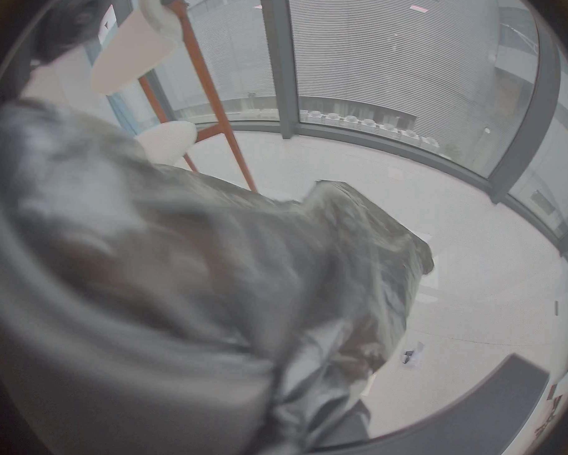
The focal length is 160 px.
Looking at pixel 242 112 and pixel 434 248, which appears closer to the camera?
pixel 434 248

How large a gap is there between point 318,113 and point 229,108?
2.329 ft

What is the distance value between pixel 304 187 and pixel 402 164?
0.57m

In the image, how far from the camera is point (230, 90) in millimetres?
941

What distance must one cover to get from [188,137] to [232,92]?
3.397 feet

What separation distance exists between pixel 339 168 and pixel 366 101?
1.485ft

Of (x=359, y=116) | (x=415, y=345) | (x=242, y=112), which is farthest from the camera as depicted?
(x=242, y=112)

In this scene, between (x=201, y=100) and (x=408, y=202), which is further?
(x=201, y=100)

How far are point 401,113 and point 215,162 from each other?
1141 millimetres

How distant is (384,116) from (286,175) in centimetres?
67.6

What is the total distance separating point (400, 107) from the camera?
0.63 metres

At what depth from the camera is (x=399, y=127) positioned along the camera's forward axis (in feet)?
2.30

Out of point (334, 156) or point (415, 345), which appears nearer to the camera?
point (415, 345)

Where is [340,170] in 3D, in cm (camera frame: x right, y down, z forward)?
(27.2, -27.6, 73.5)

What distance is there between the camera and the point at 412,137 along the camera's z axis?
688 millimetres

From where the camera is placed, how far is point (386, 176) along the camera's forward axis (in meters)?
0.68

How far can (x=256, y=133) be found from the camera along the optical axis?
106.6 centimetres

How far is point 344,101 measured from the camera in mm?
748

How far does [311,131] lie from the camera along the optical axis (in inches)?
35.35

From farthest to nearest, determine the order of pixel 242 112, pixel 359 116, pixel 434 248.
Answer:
pixel 242 112, pixel 359 116, pixel 434 248

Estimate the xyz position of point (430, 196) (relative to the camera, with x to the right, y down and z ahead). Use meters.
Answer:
(0.693, -0.152, 0.586)

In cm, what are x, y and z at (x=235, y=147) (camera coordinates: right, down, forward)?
(-13.5, -22.1, 41.4)

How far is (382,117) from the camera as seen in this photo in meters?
0.71
